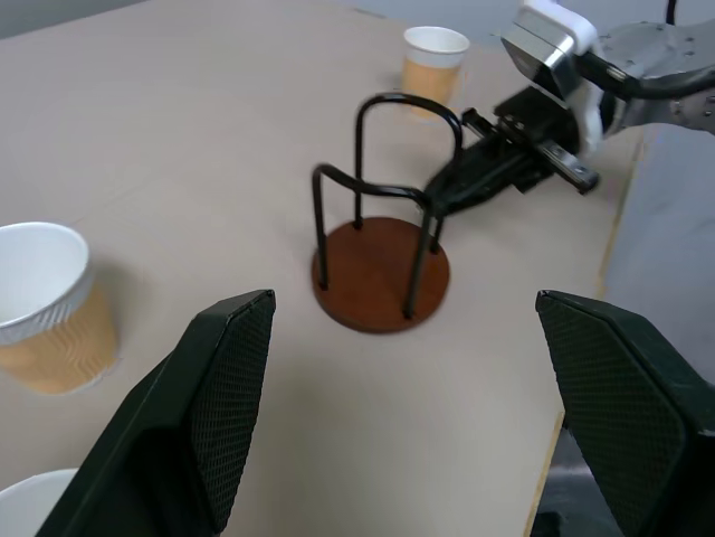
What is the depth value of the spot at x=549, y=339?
Roughly 10.1 cm from the viewpoint.
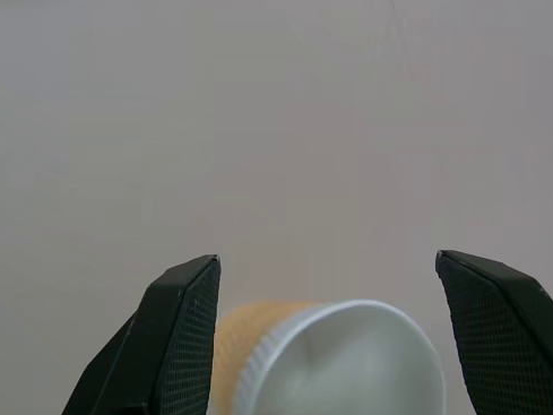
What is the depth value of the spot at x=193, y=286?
Roughly 8.0 cm from the viewpoint.
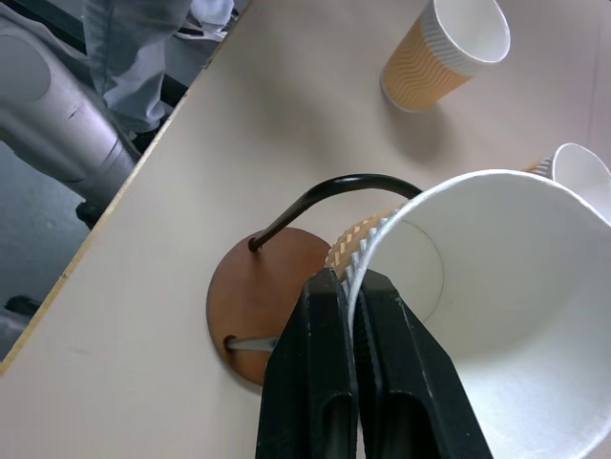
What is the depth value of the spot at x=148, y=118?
Roughly 77.9 cm from the viewpoint.
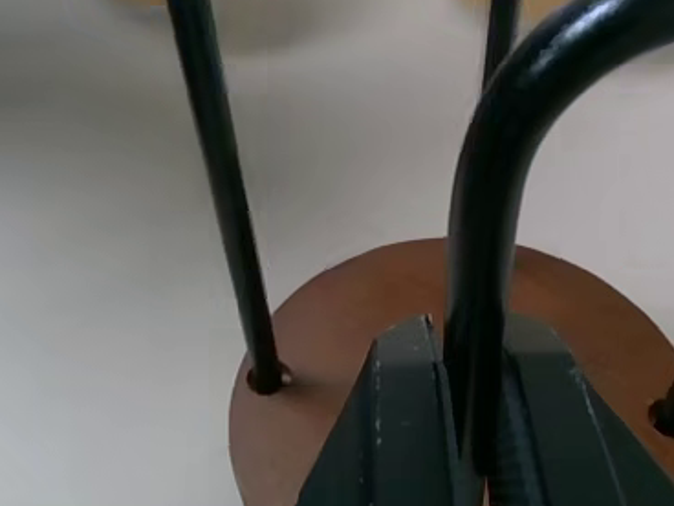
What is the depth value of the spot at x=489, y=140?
Roughly 6.2 cm from the viewpoint.
